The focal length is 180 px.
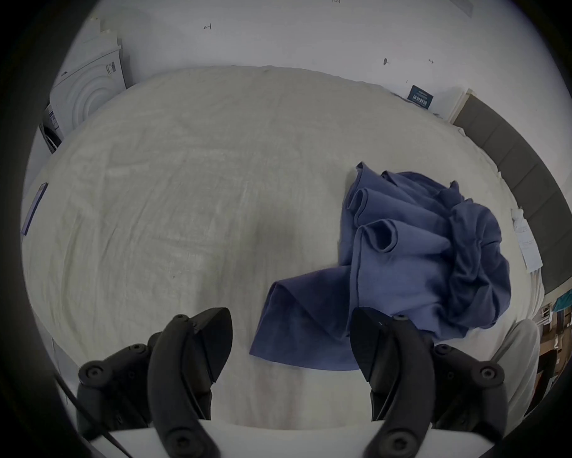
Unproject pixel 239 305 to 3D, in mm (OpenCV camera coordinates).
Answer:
(-38, 62, 132)

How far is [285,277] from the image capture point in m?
0.148

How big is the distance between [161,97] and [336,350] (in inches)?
26.09

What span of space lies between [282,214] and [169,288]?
0.128m

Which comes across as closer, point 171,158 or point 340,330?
point 340,330

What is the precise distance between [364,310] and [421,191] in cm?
19.6

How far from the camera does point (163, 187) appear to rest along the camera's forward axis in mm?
180

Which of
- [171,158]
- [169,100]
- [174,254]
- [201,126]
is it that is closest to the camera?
[174,254]

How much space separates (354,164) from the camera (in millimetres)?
233

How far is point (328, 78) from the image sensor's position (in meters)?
0.550

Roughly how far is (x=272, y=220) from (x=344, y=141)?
19.7cm

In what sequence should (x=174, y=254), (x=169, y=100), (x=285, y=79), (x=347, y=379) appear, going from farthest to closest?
(x=285, y=79)
(x=169, y=100)
(x=174, y=254)
(x=347, y=379)

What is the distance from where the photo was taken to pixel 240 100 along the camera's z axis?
1.007 feet

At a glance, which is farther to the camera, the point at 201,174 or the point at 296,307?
the point at 201,174

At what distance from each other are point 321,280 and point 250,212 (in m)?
0.094

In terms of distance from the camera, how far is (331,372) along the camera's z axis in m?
0.111

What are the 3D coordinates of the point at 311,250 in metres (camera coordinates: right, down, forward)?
(0.024, 0.020, 0.162)

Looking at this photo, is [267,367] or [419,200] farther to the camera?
[419,200]

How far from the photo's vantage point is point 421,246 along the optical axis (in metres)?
0.143

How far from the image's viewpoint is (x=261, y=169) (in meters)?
0.207

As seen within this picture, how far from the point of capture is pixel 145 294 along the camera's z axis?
12.1cm

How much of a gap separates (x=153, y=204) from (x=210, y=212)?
7.7cm

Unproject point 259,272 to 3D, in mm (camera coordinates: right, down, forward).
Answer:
(-22, 37, 147)
